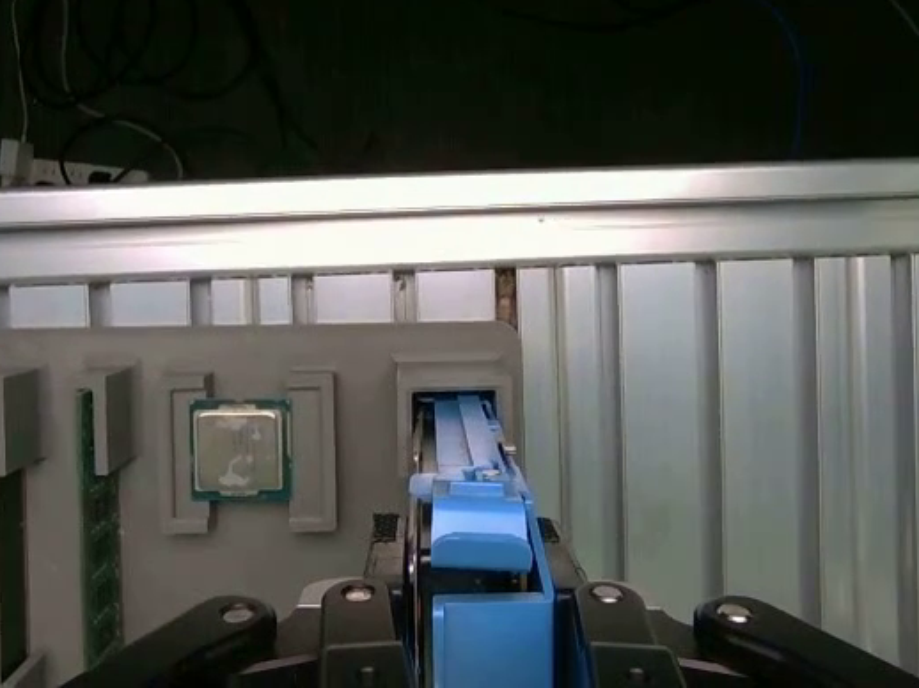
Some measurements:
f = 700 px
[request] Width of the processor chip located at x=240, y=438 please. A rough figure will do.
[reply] About 3 cm, judging by the image.
